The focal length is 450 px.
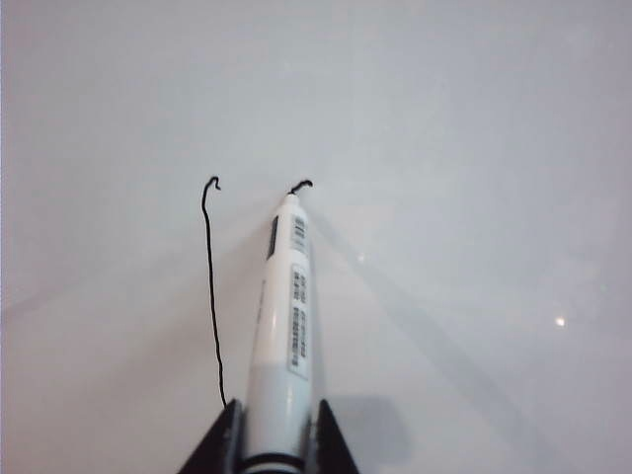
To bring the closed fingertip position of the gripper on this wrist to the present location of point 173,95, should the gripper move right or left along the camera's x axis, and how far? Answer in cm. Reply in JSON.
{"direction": "left", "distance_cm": 6.0}

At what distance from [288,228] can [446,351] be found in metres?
0.091

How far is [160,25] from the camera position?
202 mm

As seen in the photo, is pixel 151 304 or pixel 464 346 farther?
pixel 151 304

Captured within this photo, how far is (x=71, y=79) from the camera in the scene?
230 millimetres

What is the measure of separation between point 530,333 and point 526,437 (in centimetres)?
5.4

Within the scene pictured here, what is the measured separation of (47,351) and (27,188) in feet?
0.396

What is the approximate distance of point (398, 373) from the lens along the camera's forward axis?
21.0cm

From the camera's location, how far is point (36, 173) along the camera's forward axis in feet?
0.868

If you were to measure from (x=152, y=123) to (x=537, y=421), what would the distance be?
0.224 meters

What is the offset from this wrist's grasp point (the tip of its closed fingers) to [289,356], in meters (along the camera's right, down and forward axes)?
(0.001, -0.007, 0.015)

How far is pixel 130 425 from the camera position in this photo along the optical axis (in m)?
0.315

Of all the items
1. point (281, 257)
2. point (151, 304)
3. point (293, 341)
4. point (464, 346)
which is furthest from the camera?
point (151, 304)

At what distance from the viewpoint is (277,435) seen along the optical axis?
0.089 m

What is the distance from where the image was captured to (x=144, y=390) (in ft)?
0.981

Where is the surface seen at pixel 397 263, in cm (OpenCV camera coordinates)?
(3.3, 1.2, 19.6)

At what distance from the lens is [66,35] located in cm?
22.1

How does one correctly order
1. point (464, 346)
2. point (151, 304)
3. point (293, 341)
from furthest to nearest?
point (151, 304), point (464, 346), point (293, 341)

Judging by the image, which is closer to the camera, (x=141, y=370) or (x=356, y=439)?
(x=356, y=439)

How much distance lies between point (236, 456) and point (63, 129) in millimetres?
226

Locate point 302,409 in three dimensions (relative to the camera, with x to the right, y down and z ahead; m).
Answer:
(-0.004, 0.038, 0.098)

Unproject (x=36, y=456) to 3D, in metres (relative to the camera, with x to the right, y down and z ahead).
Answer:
(-0.235, 0.182, 0.368)

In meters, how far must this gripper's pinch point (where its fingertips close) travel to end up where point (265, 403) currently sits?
0.003

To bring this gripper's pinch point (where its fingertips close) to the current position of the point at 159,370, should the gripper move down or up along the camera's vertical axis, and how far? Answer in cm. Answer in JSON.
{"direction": "down", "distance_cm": 4.9}

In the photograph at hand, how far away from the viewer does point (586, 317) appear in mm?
175

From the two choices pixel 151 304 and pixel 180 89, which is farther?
pixel 151 304

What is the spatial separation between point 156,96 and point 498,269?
0.566ft
